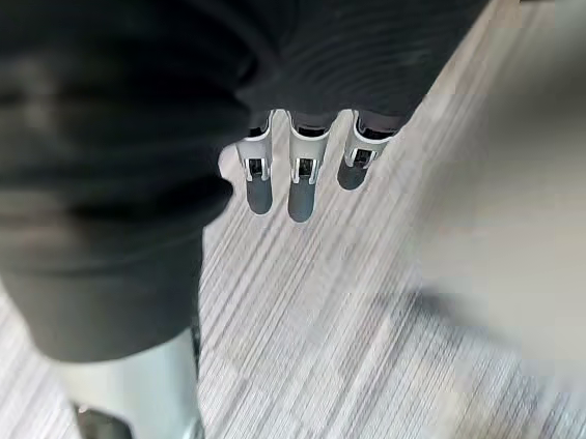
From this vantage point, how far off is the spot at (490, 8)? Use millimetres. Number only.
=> 652
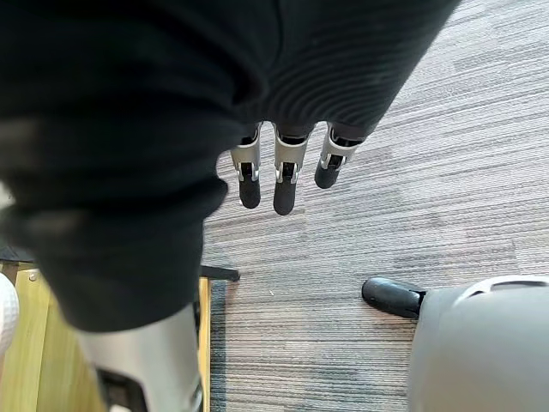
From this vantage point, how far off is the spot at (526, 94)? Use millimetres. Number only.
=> 521
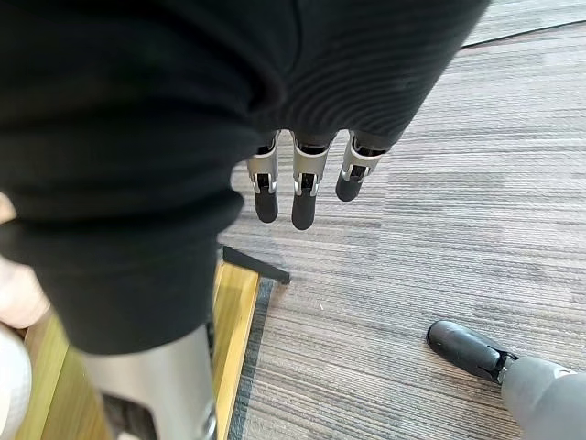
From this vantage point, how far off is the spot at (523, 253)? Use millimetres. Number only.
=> 491
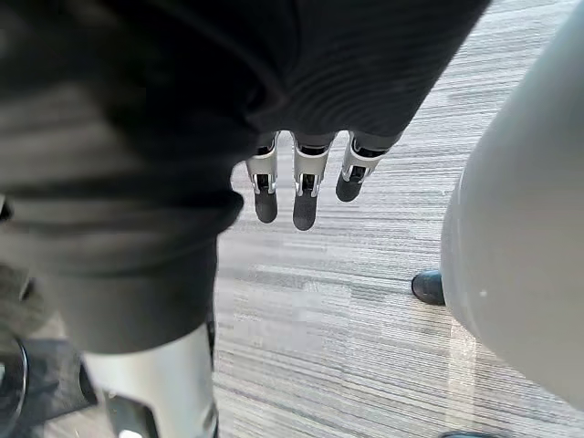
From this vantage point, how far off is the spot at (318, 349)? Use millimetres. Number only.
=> 548
